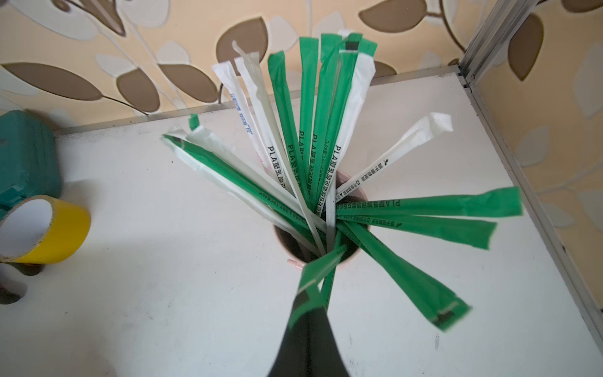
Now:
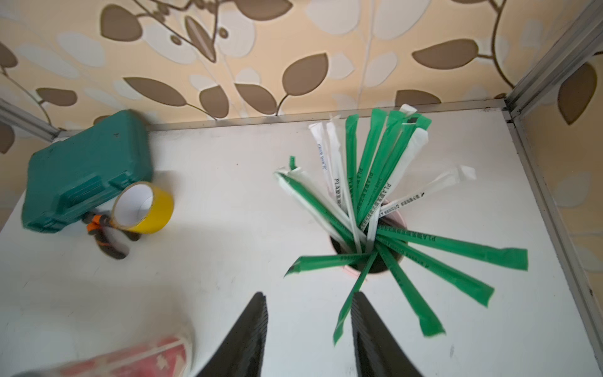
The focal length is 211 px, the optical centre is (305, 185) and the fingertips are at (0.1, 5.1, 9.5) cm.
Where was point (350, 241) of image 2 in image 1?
[303, 229]
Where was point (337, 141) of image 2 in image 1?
[253, 83]
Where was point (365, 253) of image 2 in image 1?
[327, 243]
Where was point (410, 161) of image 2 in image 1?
[358, 109]
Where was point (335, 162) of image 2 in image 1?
[261, 120]
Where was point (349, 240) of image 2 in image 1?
[302, 228]
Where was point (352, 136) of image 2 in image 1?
[281, 84]
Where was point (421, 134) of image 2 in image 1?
[365, 63]
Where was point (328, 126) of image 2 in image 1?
[237, 64]
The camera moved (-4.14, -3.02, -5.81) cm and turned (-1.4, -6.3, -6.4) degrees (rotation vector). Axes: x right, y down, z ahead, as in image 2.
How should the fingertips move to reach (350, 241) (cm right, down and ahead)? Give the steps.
Same point in image 1: (303, 229)
Lens distortion: small
Without the rotation = (303, 229) rotated by (1.4, 6.3, 6.4) degrees = (322, 225)
Shift in x = 322 - 350 = -28 px
Pixels from centre = 322 - 305 = 17 px
Depth = (focal length × move right - pixels from centre × move ahead) / shift = (211 × (-4.14) - 17 × (-5.81)) / (-28) = (-873.54 - (-98.77)) / (-28) = -774.77 / (-28) = 27.7 cm
Right of the camera ≈ 5.8 cm
Down from the camera ≈ 6.8 cm
From the fingertips = (right, down, depth) - fingertips = (5.8, 6.8, 27.7) - (0.1, 5.1, 9.5) = (5.7, 1.7, 18.2) cm
Between the fingers? no
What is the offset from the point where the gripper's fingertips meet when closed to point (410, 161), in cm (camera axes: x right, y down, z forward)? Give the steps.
Same point in image 1: (358, 109)
Lens distortion: small
Without the rotation = (358, 109) rotated by (1.4, 6.3, 6.4) degrees = (393, 108)
Shift in y = 108 - 161 = -53 px
Pixels from centre = 108 - 185 = -77 px
Depth = (focal length × move down - pixels from centre × move ahead) / shift = (211 × (-3.02) - (-77) × (-5.81)) / (-53) = (-637.22 - 447.37) / (-53) = -1084.59 / (-53) = 20.5 cm
Right of the camera ≈ 10.1 cm
Down from the camera ≈ -2.1 cm
From the fingertips = (right, down, depth) - fingertips = (10.1, -2.1, 20.5) - (0.1, 5.1, 9.5) = (10.0, -7.2, 11.0) cm
Between the fingers? no
